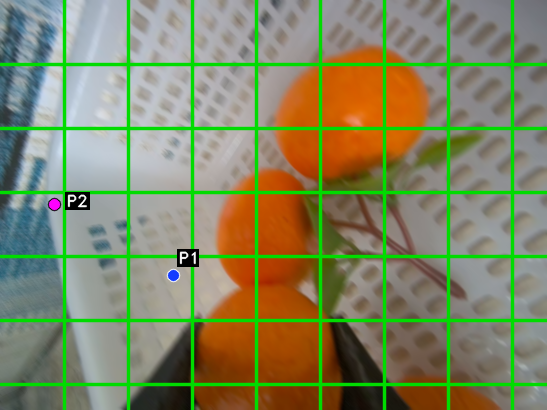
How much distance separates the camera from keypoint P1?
About 14.1 cm.
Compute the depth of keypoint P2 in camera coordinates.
About 13.1 cm.
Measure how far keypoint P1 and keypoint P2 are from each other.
About 8.0 cm.
